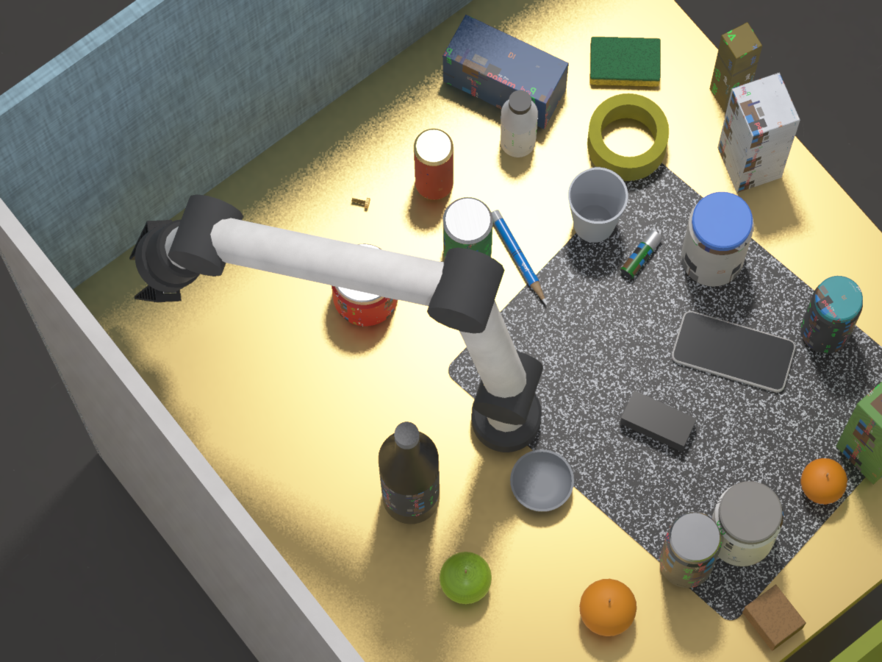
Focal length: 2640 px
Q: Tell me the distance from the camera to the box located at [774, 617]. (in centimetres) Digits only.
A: 337
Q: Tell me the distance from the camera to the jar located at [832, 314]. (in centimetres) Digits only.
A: 339
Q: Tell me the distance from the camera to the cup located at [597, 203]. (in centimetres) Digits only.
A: 357
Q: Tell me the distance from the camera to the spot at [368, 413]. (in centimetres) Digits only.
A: 350
